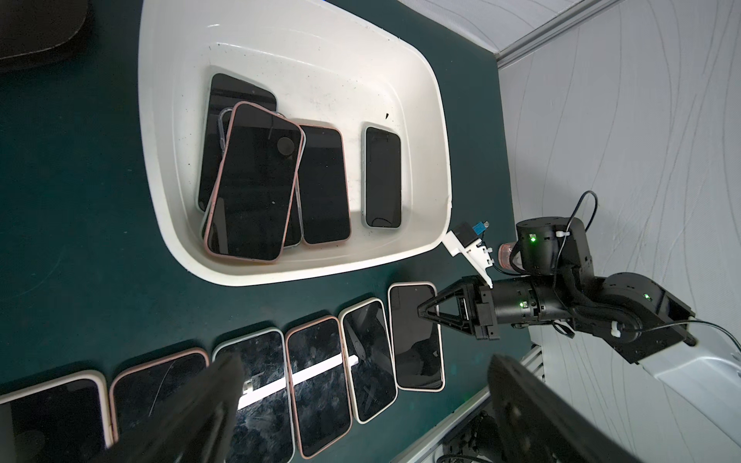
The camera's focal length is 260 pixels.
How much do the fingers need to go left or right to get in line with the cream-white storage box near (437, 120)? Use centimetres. right 10.8 cm
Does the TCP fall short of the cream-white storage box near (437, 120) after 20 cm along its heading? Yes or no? yes
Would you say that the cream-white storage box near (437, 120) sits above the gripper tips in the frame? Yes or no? yes
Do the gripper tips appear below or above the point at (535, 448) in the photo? above
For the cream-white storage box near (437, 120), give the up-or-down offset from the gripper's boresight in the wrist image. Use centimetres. up 4.3 cm
